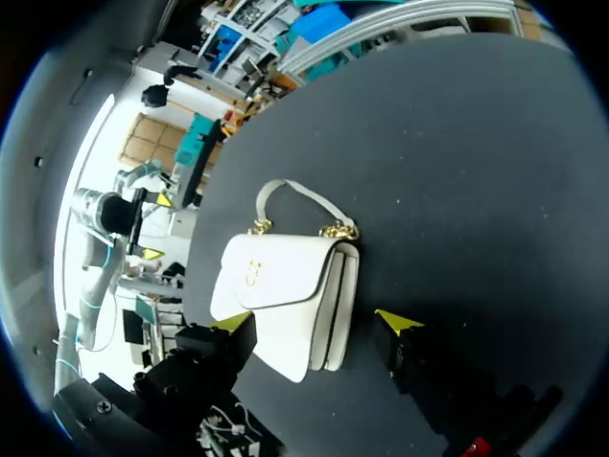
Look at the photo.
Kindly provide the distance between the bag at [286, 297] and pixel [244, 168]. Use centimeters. 39.3
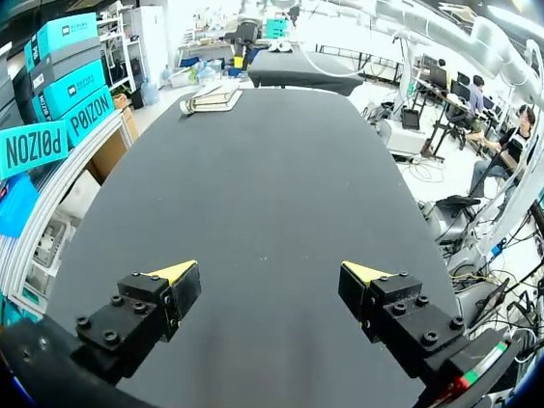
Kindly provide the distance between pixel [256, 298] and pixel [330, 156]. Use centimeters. 33.8
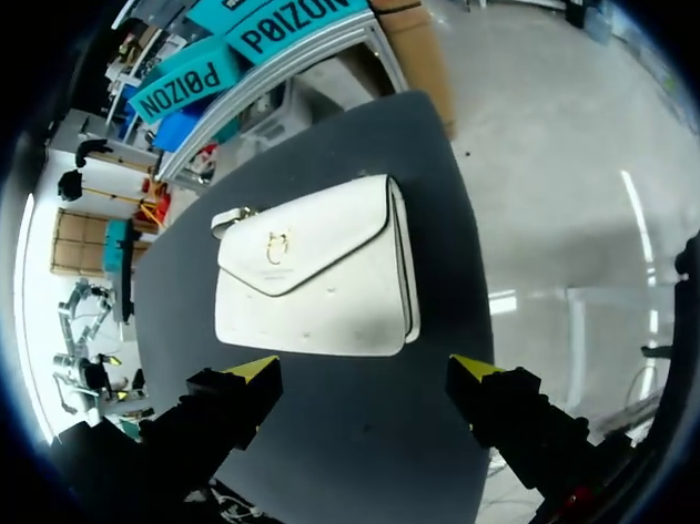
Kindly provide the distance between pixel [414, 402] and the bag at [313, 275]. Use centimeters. 14.2
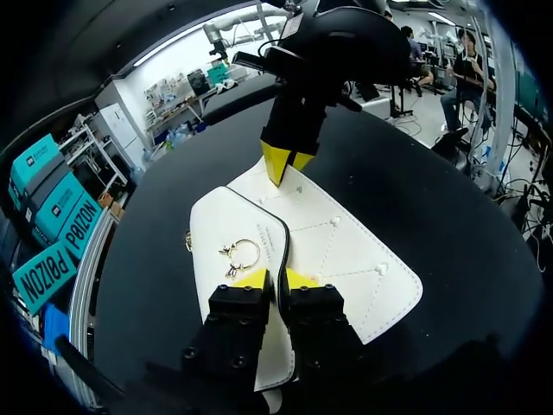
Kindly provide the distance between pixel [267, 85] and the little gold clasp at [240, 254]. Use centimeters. 111.7
